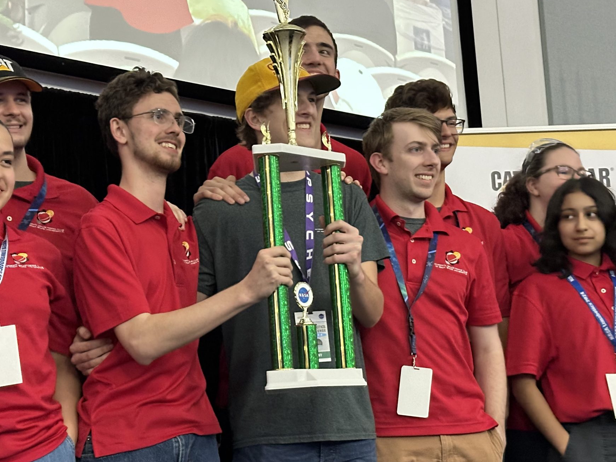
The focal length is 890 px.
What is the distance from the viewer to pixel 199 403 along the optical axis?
2307mm

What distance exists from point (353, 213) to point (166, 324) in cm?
69

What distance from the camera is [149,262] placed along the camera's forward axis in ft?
7.66

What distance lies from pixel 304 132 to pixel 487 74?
386 cm

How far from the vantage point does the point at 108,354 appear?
2258mm

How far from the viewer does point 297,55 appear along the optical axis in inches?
90.5

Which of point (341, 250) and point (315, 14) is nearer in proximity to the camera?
point (341, 250)

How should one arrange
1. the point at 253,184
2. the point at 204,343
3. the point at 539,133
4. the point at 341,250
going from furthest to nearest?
1. the point at 539,133
2. the point at 204,343
3. the point at 253,184
4. the point at 341,250

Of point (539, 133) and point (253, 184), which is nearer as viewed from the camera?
point (253, 184)

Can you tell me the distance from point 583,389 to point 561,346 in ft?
0.56

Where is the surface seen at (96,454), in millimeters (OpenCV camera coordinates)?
(-510, 539, 2121)

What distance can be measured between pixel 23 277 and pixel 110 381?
1.17 feet

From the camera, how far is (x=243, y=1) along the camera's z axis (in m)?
4.50

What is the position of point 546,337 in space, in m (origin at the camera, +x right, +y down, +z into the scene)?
(0.83, 0.37, 3.12)

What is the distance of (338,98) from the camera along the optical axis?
4829 millimetres

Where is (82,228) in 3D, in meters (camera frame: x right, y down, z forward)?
(-0.60, -0.01, 2.34)

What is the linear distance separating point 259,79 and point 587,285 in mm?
1369

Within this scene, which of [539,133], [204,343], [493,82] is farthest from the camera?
[493,82]

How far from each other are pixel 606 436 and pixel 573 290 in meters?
0.51

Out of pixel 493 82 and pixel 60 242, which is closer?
pixel 60 242

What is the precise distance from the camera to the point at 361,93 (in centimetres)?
499

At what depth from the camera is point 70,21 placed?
382 cm

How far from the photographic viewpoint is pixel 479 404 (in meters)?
2.74
